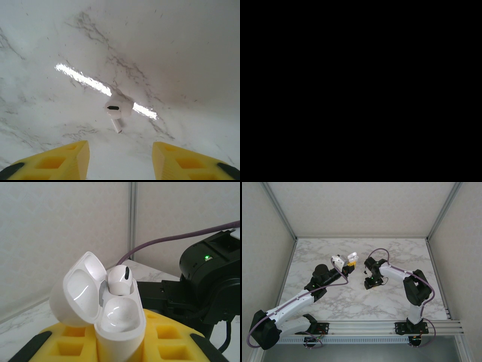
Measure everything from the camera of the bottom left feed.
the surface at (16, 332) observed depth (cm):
44.3
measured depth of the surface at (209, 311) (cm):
15.1
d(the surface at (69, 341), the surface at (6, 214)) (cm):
49.7
